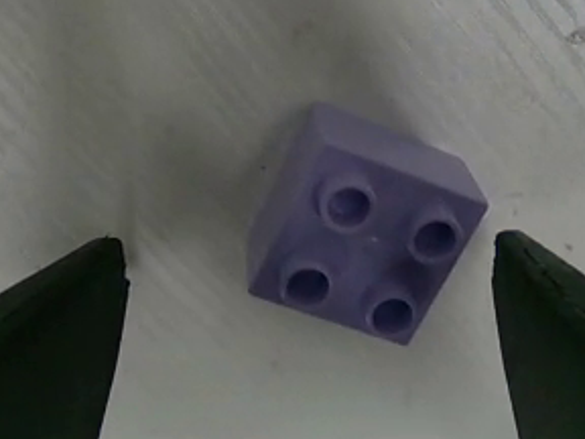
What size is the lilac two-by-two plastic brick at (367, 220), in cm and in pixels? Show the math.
Real span ≈ 3.4 cm
Edge pixels: (320, 316), (408, 139)
Span in pixels = √((408 − 320)² + (316 − 139)²) = 198 px
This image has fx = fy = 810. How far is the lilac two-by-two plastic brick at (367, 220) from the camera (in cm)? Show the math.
Distance = focal length × real span ÷ span in pixels = 810 × 3.4 ÷ 198 = 13.9 cm
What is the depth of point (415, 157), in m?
0.14
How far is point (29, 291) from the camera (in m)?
0.11
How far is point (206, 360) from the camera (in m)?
0.16
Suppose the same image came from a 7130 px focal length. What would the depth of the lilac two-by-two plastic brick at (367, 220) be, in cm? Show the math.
Distance = focal length × real span ÷ span in pixels = 7130 × 3.4 ÷ 198 = 122.4 cm
